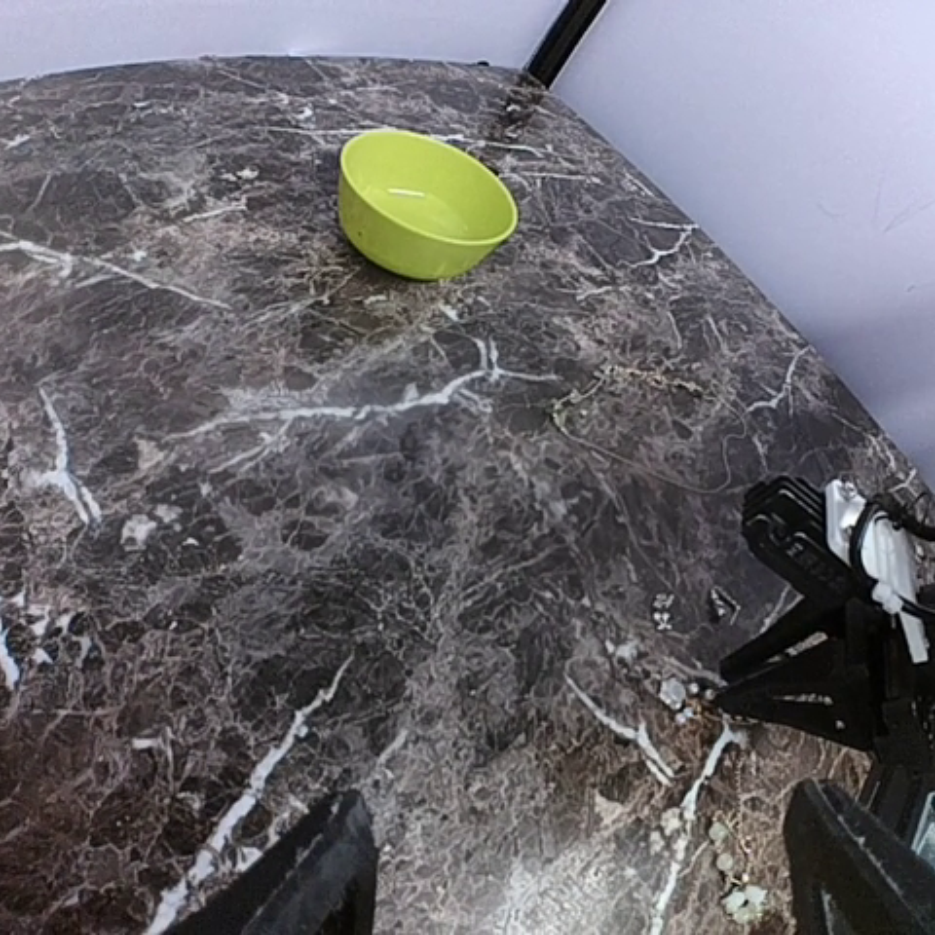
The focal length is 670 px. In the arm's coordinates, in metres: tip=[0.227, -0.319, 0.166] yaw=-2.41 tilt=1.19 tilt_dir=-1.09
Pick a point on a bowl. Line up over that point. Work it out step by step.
Bowl: at (460, 213)
Where the gripper would land: (350, 875)
Gap right in the picture ~ -0.010 m, after correcting for the viewing angle (in raw pixels, the point is right of the landing spot)
Gap up in the picture ~ 0.376 m
Picture right, in the arm's axes = (cos(yaw), sin(yaw)) = (cos(-2.41), sin(-2.41)) = (-0.744, -0.668)
Picture up, in the arm's axes = (-sin(yaw), cos(yaw)) = (0.668, -0.744)
Move = gap right * picture right + gap up * picture up = -0.010 * (-0.744, -0.668) + 0.376 * (0.668, -0.744) = (0.259, -0.273) m
Goal = tip + move = (0.227, -0.319) + (0.259, -0.273) = (0.486, -0.592) m
Length of the move = sqrt(0.259**2 + (-0.273)**2) = 0.376 m
Already lined up (within 0.02 m)? 0.376 >= 0.02, so no
